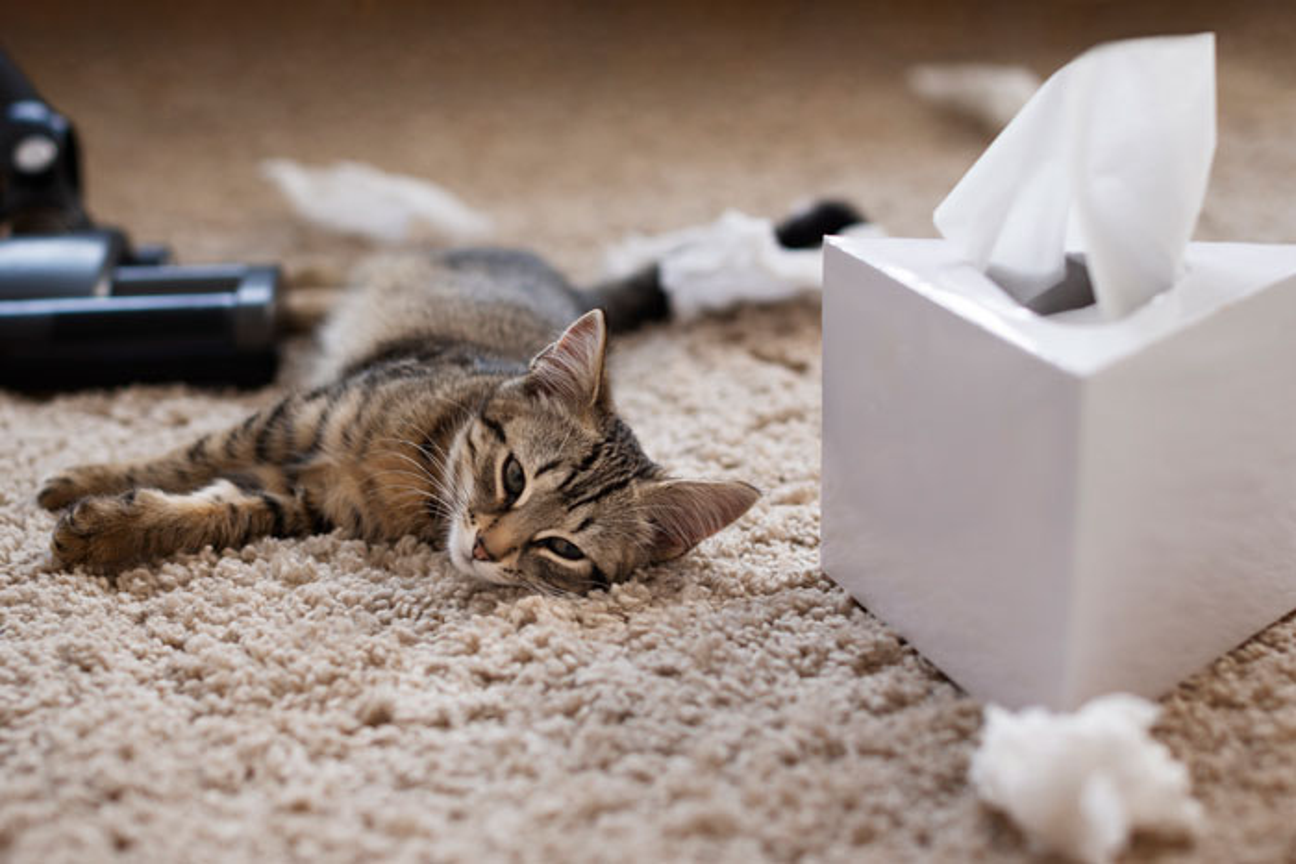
Before I do anything, I need to know how wide the kitten is.
a) 5.3 inches
b) 3.3 inches
c) 8.4 inches
a

Could you figure out which of the crumpled white tissue at [1095, 174] and the kitten is farther away?
a) the crumpled white tissue
b) the kitten
b

The kitten at [426, 443] from the crumpled paper on carpet at [722, 265], distance?
a) 15.7 inches
b) 10.8 inches
c) 33.0 inches
d) 22.7 inches
b

